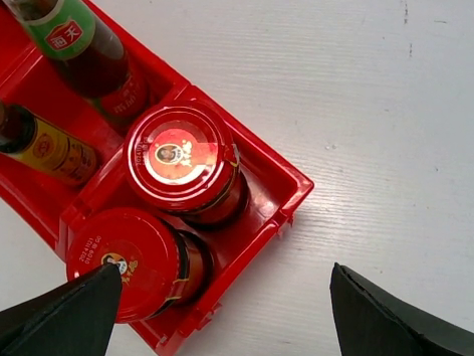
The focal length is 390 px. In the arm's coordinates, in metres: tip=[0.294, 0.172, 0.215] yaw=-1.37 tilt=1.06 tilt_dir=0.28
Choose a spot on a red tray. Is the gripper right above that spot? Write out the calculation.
Red tray: at (293, 190)
Spot straight below the gripper: (263, 287)
Gap right in the picture ≈ 0.028 m
Gap up in the picture ≈ 0.066 m
Picture right, in the arm's axes = (cos(yaw), sin(yaw)) = (cos(-1.37), sin(-1.37)) = (0.199, -0.980)
Picture up, in the arm's axes = (-sin(yaw), cos(yaw)) = (0.980, 0.199)
Move = gap right × picture right + gap up × picture up = 0.028 × (0.199, -0.980) + 0.066 × (0.980, 0.199) = (0.070, -0.014) m
Target = tip + move = (0.294, 0.172) + (0.070, -0.014) = (0.364, 0.158) m
Length of the move = √(0.070² + (-0.014)²) = 0.071 m
Lined up (within 0.02 m)? 0.071 ≥ 0.02, so no
